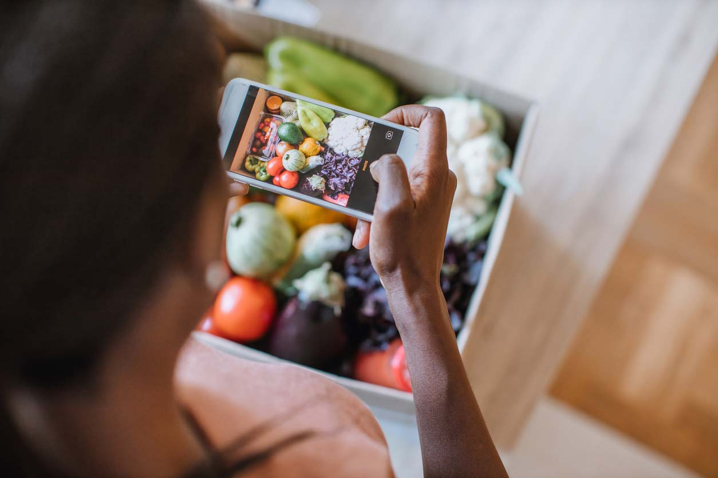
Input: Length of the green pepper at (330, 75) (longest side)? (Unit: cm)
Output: 15.7 centimetres
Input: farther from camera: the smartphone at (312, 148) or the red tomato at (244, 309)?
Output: The red tomato
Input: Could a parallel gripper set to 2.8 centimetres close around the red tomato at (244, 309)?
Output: No
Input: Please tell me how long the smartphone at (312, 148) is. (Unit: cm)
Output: 14.8 centimetres
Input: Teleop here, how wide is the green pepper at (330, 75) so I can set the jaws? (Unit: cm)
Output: 5.4 centimetres
